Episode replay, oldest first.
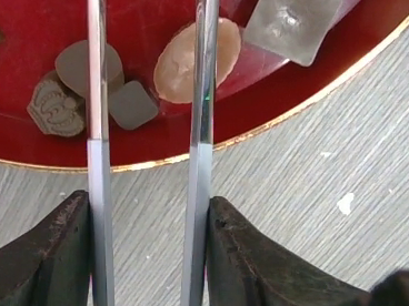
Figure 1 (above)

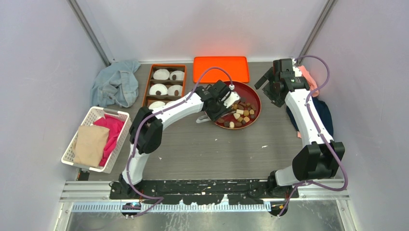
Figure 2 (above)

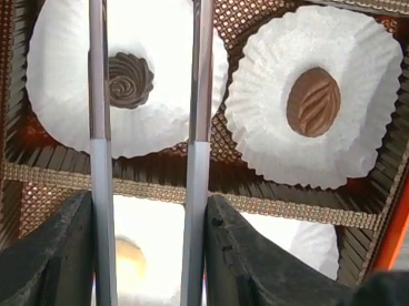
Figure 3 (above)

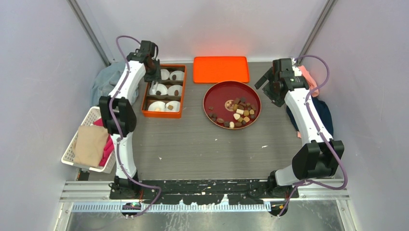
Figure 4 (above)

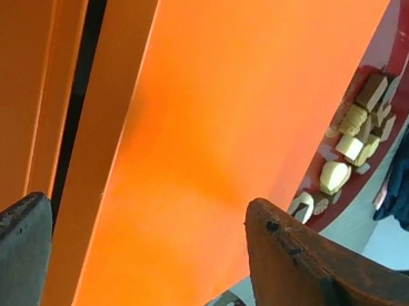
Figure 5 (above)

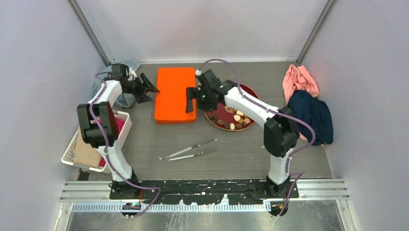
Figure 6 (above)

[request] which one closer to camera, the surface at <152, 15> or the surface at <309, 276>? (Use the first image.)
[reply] It's the surface at <309, 276>.
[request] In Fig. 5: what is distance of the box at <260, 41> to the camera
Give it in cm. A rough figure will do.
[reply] Estimated at 19 centimeters.
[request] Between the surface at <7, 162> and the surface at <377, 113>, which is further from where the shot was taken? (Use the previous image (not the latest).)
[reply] the surface at <377, 113>
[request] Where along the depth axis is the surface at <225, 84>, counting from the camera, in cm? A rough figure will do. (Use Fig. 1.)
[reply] Approximately 20 centimeters.
